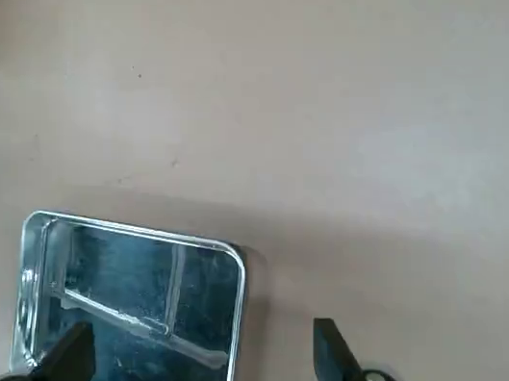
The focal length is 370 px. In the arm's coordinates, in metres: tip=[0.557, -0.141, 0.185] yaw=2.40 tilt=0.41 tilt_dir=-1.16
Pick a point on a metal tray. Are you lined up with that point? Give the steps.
Metal tray: pixel (159, 294)
Spot straight below the gripper: (295, 262)
Offset right in the image ≈ -0.136 m
Offset up in the image ≈ -0.038 m
Image right, in the arm's axes = (cos(yaw), sin(yaw)) = (cos(2.40), sin(2.40)) = (-0.737, 0.675)
Image up, in the arm's axes = (-sin(yaw), cos(yaw)) = (-0.675, -0.737)
Move = offset right × image right + offset up × image up = -0.136 × (-0.737, 0.675) + (-0.038) × (-0.675, -0.737) = (0.126, -0.064) m
New position = tip + move = (0.557, -0.141) + (0.126, -0.064) = (0.683, -0.205) m
Length of the move = √(0.126² + (-0.064)²) = 0.141 m
Lined up (within 0.02 m)? 0.141 ≥ 0.02, so no
